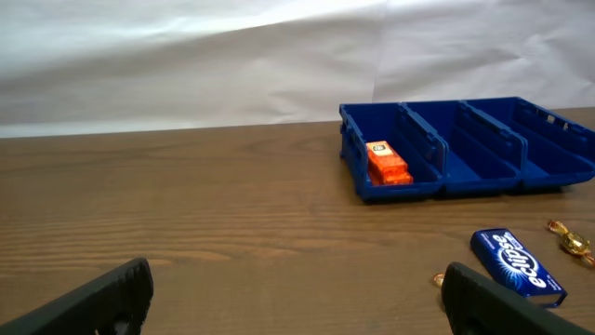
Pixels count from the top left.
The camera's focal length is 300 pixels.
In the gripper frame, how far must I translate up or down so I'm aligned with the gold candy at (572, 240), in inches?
5 down
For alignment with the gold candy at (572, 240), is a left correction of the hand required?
no
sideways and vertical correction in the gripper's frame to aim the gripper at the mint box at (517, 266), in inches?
8 to the right, 5 down
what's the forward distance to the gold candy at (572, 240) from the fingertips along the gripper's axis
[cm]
19
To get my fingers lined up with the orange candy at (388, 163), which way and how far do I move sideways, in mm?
109 to the right
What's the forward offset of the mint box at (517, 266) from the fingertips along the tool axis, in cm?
15
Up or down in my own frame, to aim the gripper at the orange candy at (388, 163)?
down
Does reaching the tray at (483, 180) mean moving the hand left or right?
right
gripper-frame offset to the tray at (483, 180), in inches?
9 to the right, 4 down, 11 forward
